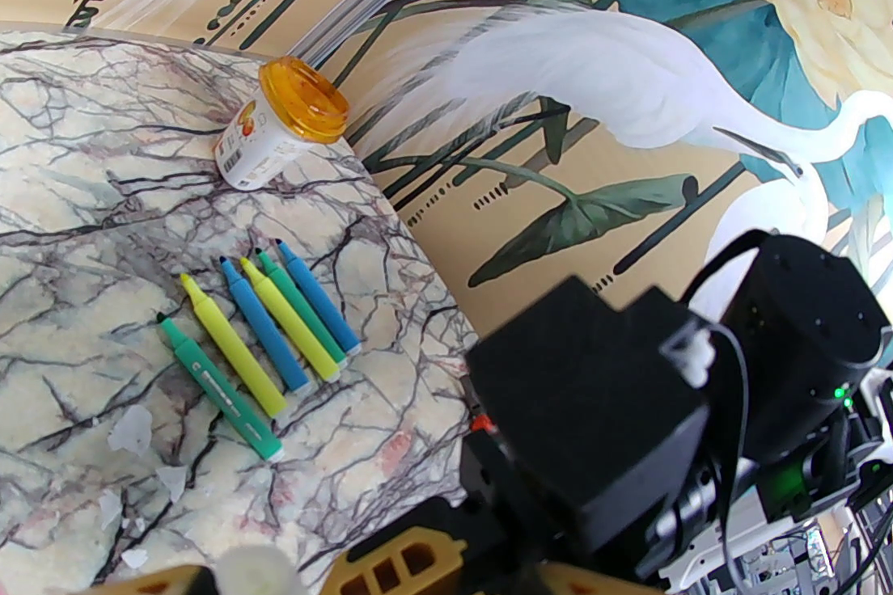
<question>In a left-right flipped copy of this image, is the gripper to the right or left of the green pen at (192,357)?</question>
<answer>Left</answer>
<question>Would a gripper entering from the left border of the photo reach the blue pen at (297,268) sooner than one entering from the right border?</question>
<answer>Yes</answer>
